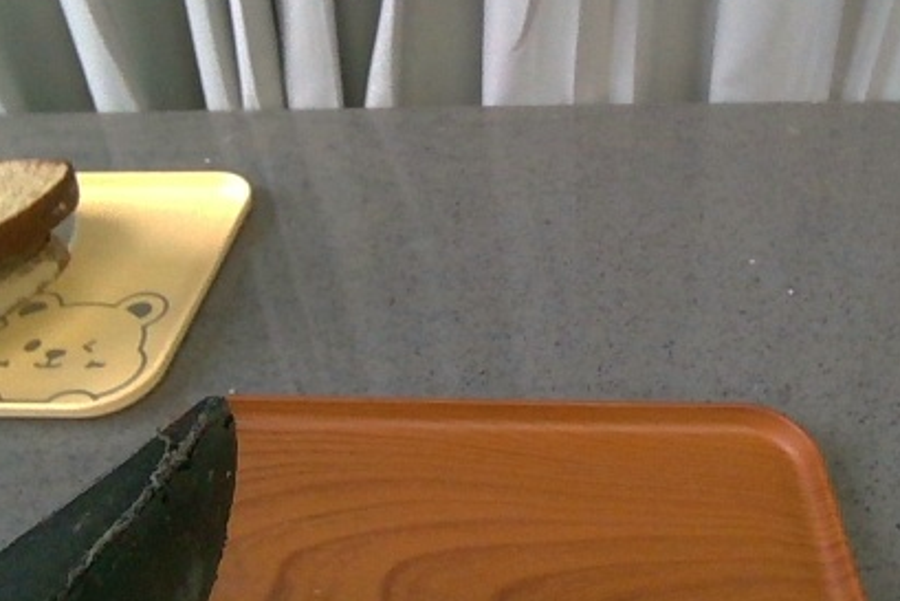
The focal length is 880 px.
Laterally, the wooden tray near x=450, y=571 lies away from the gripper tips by 4 centimeters left.
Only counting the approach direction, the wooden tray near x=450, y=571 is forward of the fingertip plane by 16 centimeters.
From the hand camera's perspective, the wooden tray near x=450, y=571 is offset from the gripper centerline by 23 centimeters down.
